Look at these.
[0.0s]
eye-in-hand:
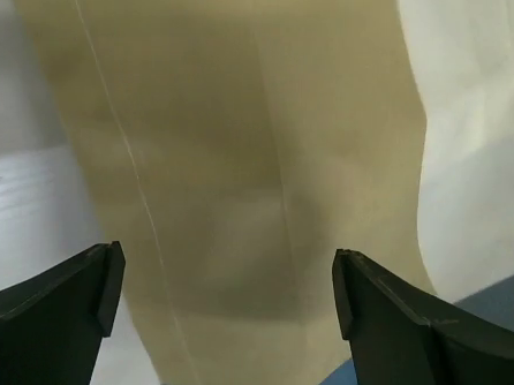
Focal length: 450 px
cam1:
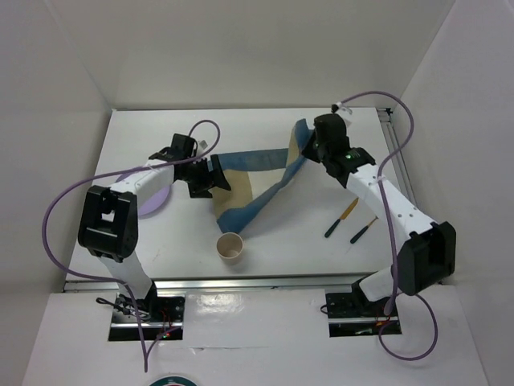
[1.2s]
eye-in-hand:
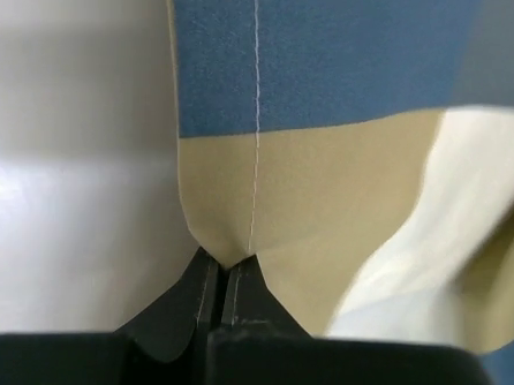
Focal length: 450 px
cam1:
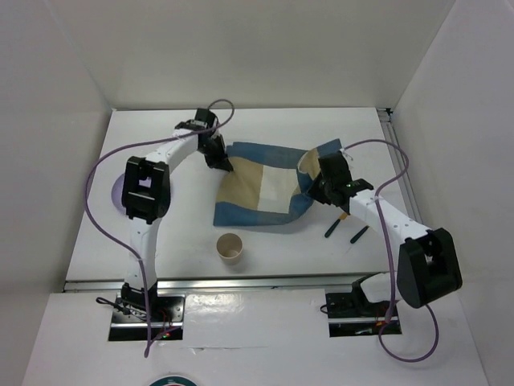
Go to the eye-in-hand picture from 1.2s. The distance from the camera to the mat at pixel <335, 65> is seven inches.
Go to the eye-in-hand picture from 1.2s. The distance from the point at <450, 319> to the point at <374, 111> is eight inches.
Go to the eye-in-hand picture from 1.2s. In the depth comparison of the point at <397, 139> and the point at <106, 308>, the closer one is the point at <106, 308>.
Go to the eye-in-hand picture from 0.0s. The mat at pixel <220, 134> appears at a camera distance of eight inches.
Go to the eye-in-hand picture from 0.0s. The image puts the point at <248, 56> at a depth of seven inches.
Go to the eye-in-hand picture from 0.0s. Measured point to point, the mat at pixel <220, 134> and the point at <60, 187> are three inches apart.
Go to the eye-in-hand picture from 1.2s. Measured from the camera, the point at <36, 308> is six inches away.
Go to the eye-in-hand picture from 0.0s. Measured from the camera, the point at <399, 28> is nine inches away.
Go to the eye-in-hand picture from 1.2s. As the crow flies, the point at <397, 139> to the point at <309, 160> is two inches.
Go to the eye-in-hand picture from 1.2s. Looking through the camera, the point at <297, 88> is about six inches away.
